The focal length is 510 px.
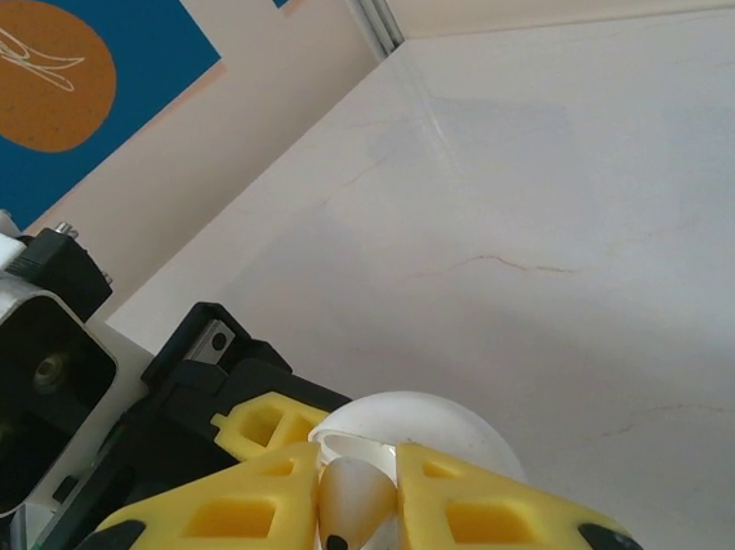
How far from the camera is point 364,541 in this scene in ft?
0.251

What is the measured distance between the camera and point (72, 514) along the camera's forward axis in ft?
0.425

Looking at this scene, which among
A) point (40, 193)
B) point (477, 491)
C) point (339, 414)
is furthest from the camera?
point (40, 193)

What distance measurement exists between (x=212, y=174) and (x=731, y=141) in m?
0.591

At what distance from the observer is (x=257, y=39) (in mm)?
691

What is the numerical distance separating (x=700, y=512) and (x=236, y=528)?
215 millimetres

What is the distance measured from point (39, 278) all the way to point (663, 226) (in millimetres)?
321

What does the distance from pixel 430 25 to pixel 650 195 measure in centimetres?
49.9

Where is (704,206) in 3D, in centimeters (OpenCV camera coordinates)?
(19.9, -4.0, 30.3)

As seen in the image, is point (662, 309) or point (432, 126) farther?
point (432, 126)

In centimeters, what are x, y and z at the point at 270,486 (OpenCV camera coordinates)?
(-1.4, 3.1, 7.2)

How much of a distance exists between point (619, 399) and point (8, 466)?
25.1cm

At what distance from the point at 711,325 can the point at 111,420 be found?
0.272m

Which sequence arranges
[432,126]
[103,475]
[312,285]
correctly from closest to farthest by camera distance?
[103,475], [312,285], [432,126]

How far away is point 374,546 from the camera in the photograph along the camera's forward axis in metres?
0.085

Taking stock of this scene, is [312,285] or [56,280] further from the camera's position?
[312,285]

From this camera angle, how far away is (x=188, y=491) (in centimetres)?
7.0

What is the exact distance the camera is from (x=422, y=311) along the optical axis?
360mm

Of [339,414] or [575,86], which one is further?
[575,86]

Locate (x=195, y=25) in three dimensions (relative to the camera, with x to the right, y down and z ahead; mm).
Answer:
(-220, -320, 640)

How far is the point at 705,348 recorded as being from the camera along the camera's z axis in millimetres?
249

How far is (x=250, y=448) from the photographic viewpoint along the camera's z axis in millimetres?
131

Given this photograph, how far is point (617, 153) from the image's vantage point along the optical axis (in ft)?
1.214
